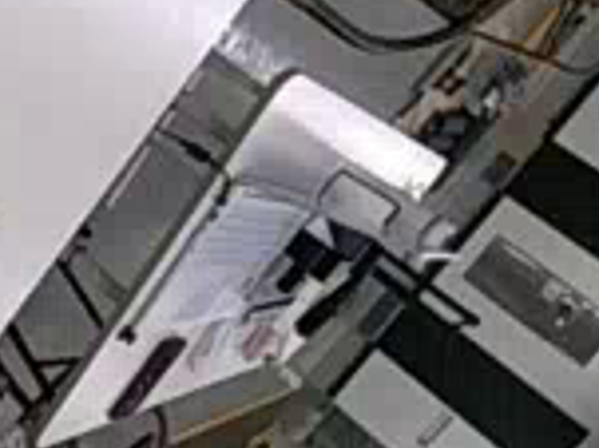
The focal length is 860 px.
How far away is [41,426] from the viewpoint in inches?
42.88

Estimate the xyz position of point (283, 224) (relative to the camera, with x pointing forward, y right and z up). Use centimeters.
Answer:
(130.5, -3.0, 0.0)

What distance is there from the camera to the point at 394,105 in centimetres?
466.9

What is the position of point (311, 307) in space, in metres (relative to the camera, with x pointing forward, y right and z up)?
(1.413, 0.011, -0.133)

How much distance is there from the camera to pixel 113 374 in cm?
114.7

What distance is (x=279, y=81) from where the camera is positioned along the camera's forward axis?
100.9 centimetres

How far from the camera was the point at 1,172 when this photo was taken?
0.44 metres

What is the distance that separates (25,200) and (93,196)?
60 millimetres

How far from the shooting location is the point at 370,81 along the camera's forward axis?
4203 mm

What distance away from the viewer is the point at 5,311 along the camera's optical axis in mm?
531

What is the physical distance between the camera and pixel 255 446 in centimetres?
809.7

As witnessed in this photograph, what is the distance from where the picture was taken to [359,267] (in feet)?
4.67

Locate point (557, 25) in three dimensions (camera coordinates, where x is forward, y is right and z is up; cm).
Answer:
(453.8, 119.9, 96.3)
